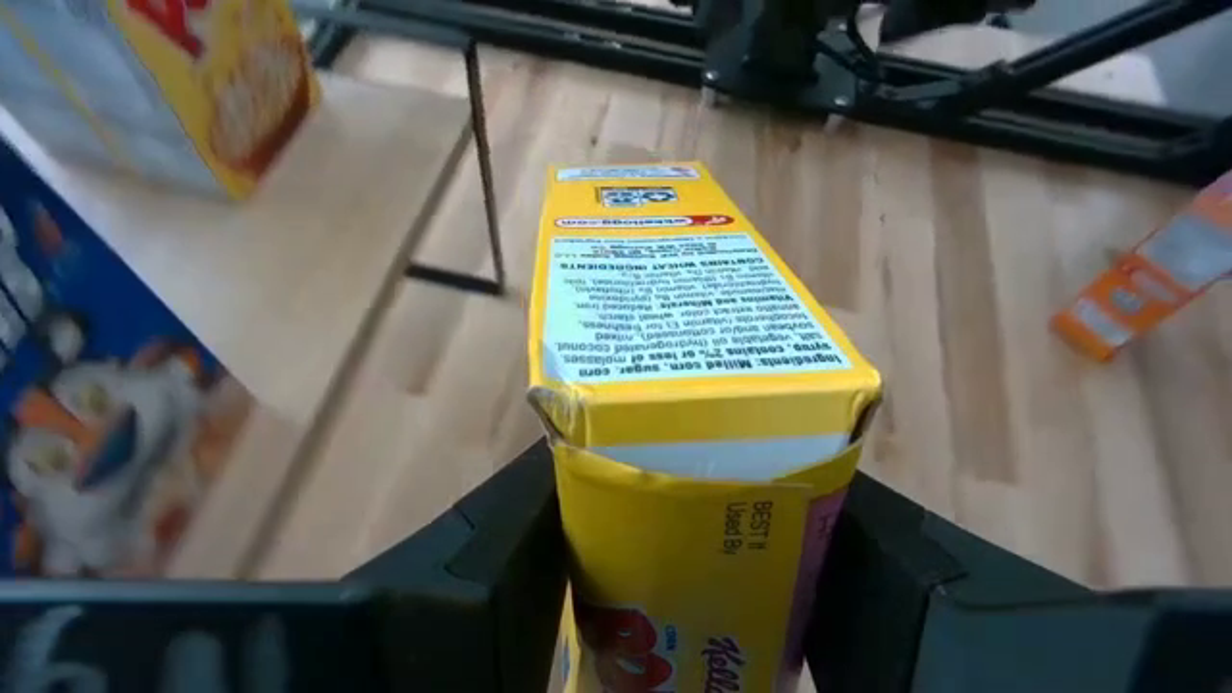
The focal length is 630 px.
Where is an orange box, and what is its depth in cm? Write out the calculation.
Position in the image: (1179, 260)
Edges: (1137, 245), (1184, 303)
Span in the image = sqrt((1184 - 1137)**2 + (303 - 245)**2) = 75 px
Actual span ~ 4.2 cm
Depth = focal length * actual span / span in the image = 630 * 4.2 / 75 = 35.3 cm
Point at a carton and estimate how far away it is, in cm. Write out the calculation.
Position in the image: (707, 385)
Edges: (547, 428), (863, 428)
Span in the image = 863 - 547 = 316 px
Actual span ~ 3.5 cm
Depth = focal length * actual span / span in the image = 630 * 3.5 / 316 = 7.0 cm
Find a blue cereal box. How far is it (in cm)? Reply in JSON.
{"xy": [126, 405], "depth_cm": 14.9}
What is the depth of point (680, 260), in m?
0.099
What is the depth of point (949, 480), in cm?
36.6
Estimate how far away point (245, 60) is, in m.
0.228
